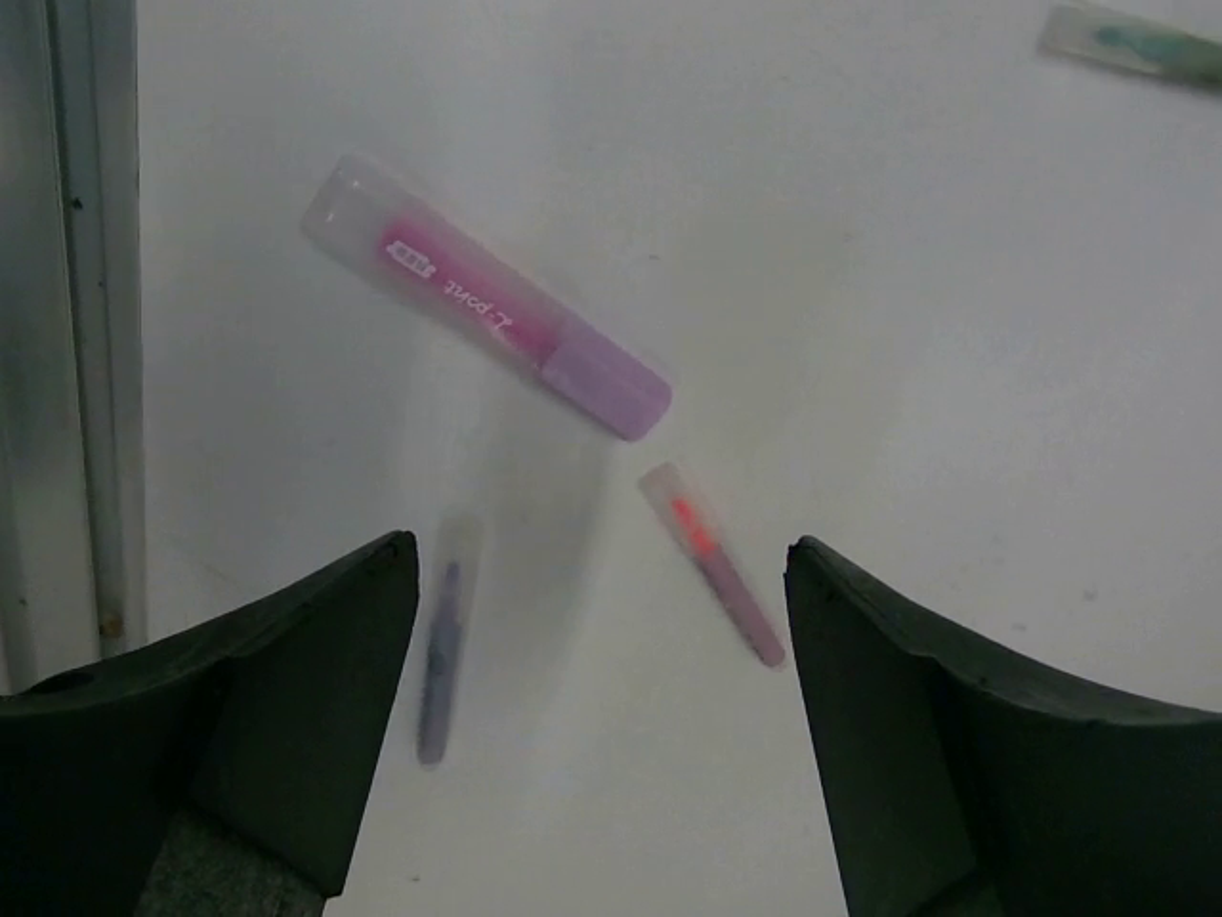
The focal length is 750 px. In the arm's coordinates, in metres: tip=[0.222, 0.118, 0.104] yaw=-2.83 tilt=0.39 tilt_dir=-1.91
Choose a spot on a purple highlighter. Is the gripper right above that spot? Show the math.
Purple highlighter: pixel (487, 300)
Where the gripper would land: (541, 370)
Gap right in the image ≈ -0.013 m
Gap up in the image ≈ 0.020 m
Image right, in the arm's axes = (cos(yaw), sin(yaw)) = (cos(-2.83), sin(-2.83)) = (-0.952, -0.307)
Image up, in the arm's axes = (-sin(yaw), cos(yaw)) = (0.307, -0.952)
Move = gap right * image right + gap up * image up = -0.013 * (-0.952, -0.307) + 0.020 * (0.307, -0.952) = (0.019, -0.015) m
Target = tip + move = (0.222, 0.118) + (0.019, -0.015) = (0.241, 0.103) m
Distance to move = sqrt(0.019^2 + (-0.015)^2) = 0.024 m
Lined up (within 0.02 m)? 0.024 >= 0.02, so no
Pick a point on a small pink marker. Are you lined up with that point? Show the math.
Small pink marker: pixel (711, 560)
Where the gripper would land: (541, 370)
Gap right in the image ≈ 0.061 m
Gap up in the image ≈ -0.092 m
Image right, in the arm's axes = (cos(yaw), sin(yaw)) = (cos(-2.83), sin(-2.83)) = (-0.952, -0.307)
Image up, in the arm's axes = (-sin(yaw), cos(yaw)) = (0.307, -0.952)
Move = gap right * image right + gap up * image up = 0.061 * (-0.952, -0.307) + (-0.092) * (0.307, -0.952) = (-0.086, 0.069) m
Target = tip + move = (0.222, 0.118) + (-0.086, 0.069) = (0.136, 0.187) m
Distance to move = sqrt((-0.086)^2 + 0.069^2) = 0.110 m
Lined up (within 0.02 m)? 0.110 >= 0.02, so no
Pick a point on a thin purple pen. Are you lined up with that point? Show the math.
Thin purple pen: pixel (438, 660)
Where the gripper would land: (541, 370)
Gap right in the image ≈ -0.046 m
Gap up in the image ≈ -0.125 m
Image right, in the arm's axes = (cos(yaw), sin(yaw)) = (cos(-2.83), sin(-2.83)) = (-0.952, -0.307)
Image up, in the arm's axes = (-sin(yaw), cos(yaw)) = (0.307, -0.952)
Move = gap right * image right + gap up * image up = -0.046 * (-0.952, -0.307) + (-0.125) * (0.307, -0.952) = (0.005, 0.133) m
Target = tip + move = (0.222, 0.118) + (0.005, 0.133) = (0.227, 0.251) m
Distance to move = sqrt(0.005^2 + 0.133^2) = 0.133 m
Lined up (within 0.02 m)? 0.133 >= 0.02, so no
